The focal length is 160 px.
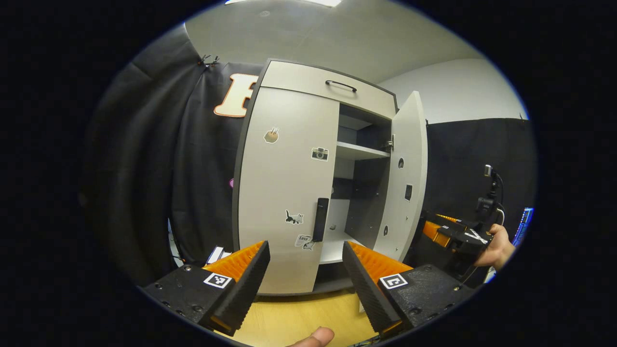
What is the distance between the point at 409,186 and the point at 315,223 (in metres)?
0.271

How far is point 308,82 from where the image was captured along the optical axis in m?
0.397

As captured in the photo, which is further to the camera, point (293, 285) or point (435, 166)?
point (435, 166)

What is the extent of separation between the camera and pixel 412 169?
33.5 cm

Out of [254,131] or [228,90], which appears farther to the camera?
[228,90]

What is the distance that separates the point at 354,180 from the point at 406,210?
397mm

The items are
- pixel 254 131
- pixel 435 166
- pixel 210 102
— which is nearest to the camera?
pixel 254 131

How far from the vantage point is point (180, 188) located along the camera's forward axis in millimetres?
549

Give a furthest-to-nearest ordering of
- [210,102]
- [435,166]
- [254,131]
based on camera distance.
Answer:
[435,166] > [210,102] > [254,131]

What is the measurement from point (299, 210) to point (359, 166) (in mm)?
426

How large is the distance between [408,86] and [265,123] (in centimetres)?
212.9

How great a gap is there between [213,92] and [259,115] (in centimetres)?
54.9

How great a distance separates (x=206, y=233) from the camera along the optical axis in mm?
628

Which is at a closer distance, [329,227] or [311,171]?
[311,171]

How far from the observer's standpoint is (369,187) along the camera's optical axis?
59.0 cm

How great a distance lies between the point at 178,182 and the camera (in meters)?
0.540

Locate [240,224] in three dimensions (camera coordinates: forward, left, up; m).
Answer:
(0.359, 0.176, -0.146)

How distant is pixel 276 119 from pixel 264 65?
0.249 metres

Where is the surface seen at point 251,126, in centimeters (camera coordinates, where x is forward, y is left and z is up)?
(36.2, 14.5, 14.5)

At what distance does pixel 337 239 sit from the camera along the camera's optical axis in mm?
640

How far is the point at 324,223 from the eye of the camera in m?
0.376

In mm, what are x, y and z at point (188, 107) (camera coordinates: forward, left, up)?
(536, 613, 400)

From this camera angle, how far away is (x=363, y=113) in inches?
18.99
